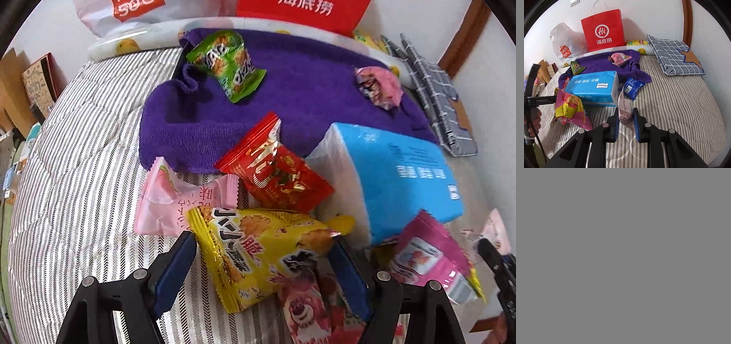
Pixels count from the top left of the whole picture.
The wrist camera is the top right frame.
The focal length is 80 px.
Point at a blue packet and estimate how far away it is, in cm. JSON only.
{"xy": [632, 86], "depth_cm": 22.0}
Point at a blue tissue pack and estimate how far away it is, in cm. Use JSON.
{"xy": [594, 88], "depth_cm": 17.2}
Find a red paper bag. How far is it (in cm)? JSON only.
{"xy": [603, 29], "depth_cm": 33.1}
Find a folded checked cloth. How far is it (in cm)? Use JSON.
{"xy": [676, 55], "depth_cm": 30.6}
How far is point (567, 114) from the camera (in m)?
0.106
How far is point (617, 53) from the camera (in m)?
0.294
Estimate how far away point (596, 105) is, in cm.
20.0
